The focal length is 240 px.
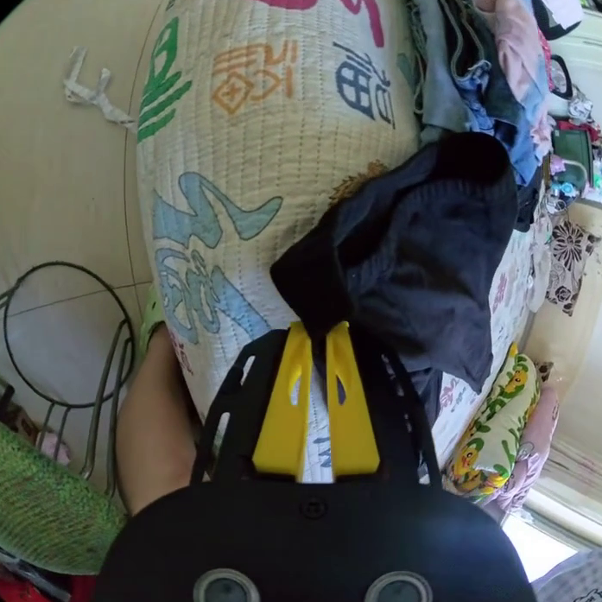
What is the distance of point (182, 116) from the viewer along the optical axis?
15.0 centimetres

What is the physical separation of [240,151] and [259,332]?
5.31 inches

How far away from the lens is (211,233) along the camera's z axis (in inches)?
6.92

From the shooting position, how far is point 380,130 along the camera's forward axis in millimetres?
177

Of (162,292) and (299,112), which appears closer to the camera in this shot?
(299,112)

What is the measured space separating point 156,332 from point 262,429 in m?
0.50

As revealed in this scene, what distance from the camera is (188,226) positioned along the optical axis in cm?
18.4

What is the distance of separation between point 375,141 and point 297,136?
77 millimetres

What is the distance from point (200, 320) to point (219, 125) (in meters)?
0.15

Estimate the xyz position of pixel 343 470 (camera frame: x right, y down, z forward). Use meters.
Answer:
(0.011, 0.047, 0.057)

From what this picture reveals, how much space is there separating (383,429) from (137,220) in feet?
2.04

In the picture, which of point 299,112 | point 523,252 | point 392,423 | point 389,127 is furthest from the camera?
point 523,252

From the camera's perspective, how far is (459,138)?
0.543 ft

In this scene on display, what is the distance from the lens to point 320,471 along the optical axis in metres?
0.25

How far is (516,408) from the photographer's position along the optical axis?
35.01 inches

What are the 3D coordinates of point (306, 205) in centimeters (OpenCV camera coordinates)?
(0.3, -6.8, 16.6)

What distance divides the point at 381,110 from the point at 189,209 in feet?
0.61

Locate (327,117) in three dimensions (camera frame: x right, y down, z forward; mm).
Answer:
(17, -133, 146)

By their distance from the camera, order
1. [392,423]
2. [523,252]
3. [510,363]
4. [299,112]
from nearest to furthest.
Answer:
1. [392,423]
2. [299,112]
3. [523,252]
4. [510,363]

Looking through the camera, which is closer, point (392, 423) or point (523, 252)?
point (392, 423)

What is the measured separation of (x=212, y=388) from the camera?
225 mm

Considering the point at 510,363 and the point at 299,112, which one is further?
the point at 510,363

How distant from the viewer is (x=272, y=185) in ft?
0.51
